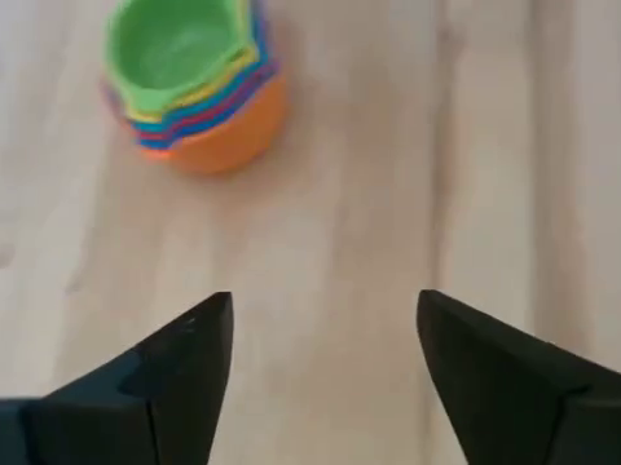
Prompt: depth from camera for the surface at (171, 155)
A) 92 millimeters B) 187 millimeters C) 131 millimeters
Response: B

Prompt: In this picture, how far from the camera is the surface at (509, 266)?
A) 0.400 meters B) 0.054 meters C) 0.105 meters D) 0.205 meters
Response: D

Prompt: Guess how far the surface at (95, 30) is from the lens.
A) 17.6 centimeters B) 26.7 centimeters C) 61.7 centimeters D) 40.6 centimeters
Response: B

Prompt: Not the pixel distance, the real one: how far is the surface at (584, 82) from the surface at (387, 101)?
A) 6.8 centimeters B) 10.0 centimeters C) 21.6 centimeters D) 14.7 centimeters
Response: B

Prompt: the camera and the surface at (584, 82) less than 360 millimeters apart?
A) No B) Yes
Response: B

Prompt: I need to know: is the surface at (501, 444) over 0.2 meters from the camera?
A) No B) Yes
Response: A

